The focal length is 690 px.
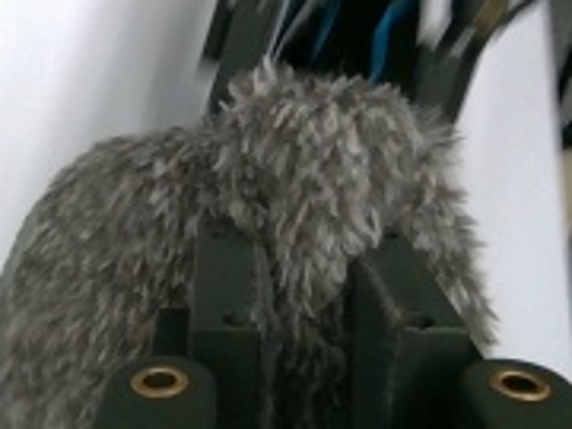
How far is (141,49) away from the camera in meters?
0.24

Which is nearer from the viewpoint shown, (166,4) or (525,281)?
(525,281)

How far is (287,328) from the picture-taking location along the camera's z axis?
0.09 m

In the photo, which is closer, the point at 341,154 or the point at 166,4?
the point at 341,154

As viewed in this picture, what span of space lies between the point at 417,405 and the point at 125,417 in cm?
3.2

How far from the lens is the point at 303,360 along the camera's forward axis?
91 mm

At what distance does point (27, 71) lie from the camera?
225 mm

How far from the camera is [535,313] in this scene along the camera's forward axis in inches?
8.66

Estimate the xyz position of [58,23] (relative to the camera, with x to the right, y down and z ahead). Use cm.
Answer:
(-7.9, -6.6, 23.5)

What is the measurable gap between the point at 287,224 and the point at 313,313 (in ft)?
0.04

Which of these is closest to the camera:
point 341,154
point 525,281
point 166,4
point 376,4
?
point 341,154

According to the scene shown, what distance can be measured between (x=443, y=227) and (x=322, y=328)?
2.2cm

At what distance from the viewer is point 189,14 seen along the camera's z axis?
0.25 m

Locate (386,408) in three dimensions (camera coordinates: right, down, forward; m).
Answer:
(0.011, 0.022, 0.077)

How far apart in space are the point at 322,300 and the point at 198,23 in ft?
0.58

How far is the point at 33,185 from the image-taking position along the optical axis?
207mm

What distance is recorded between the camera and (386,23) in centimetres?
16.0
